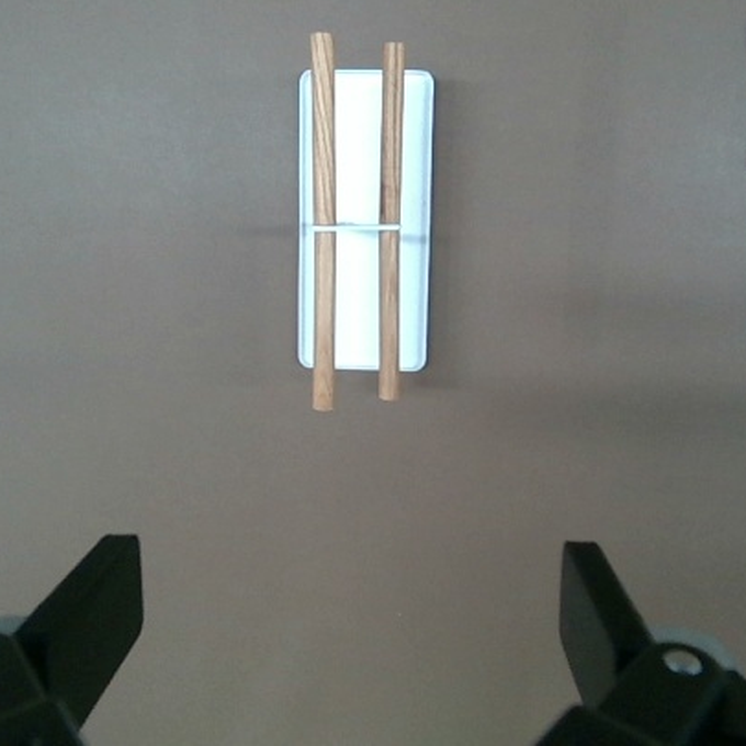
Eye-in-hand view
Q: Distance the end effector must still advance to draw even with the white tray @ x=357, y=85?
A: Approximately 39.3 centimeters.
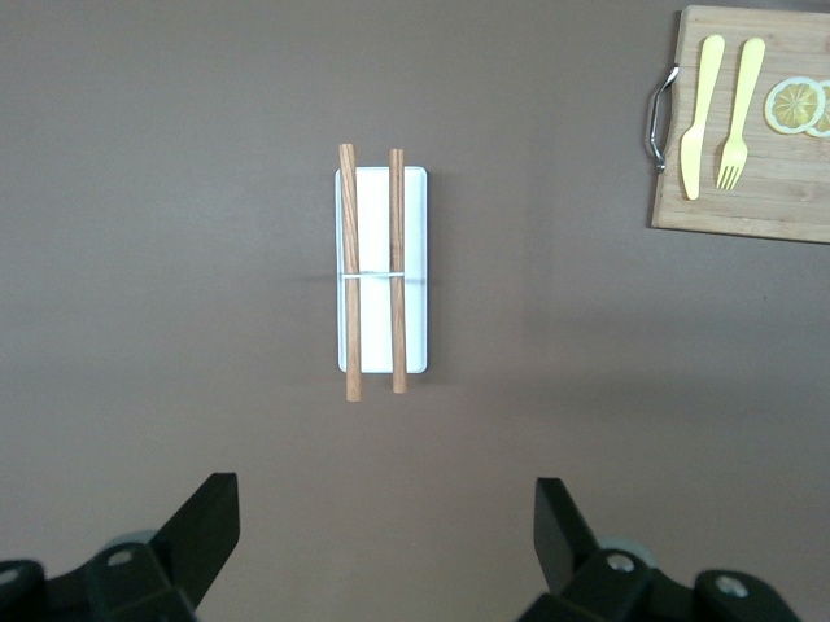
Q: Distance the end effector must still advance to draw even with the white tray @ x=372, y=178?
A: Approximately 40.8 centimeters.
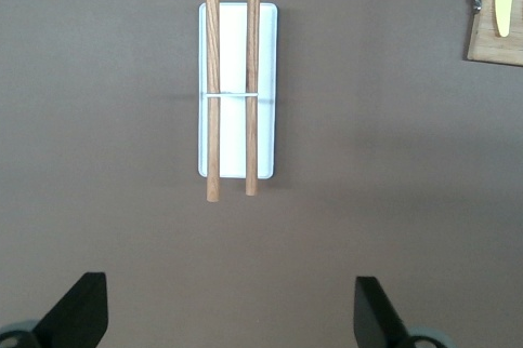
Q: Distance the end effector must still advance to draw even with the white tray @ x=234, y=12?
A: Approximately 39.5 centimeters.
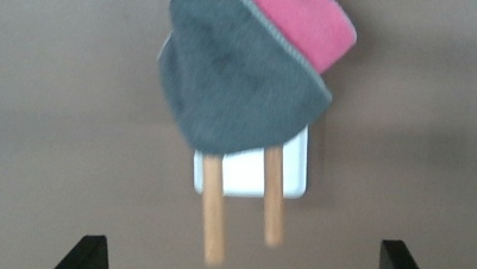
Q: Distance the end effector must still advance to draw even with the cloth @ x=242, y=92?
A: Approximately 13.5 centimeters.
